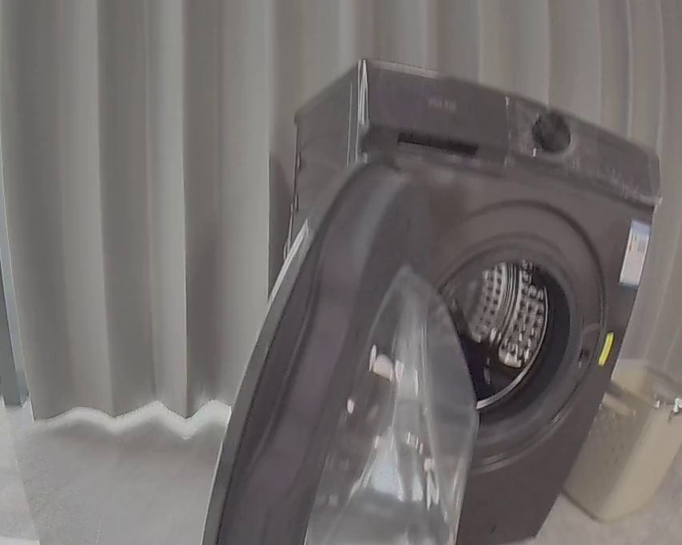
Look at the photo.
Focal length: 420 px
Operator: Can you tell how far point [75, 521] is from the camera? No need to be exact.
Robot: about 63 centimeters
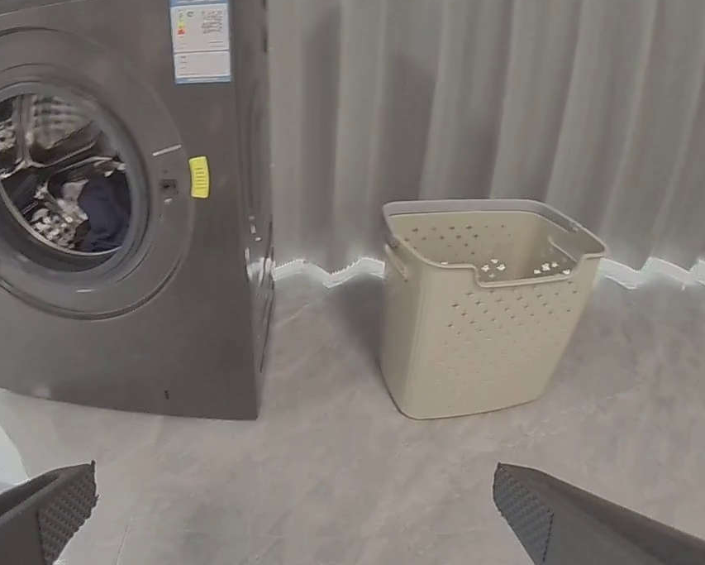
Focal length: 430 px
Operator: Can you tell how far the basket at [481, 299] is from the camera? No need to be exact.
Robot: about 68 centimeters
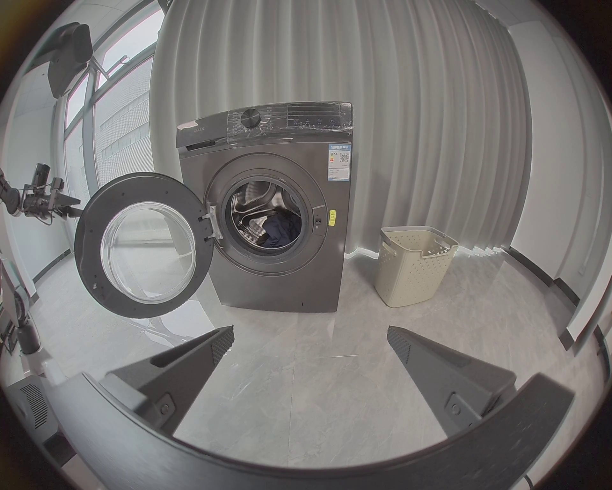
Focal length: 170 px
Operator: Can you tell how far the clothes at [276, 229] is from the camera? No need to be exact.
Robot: about 73 centimeters
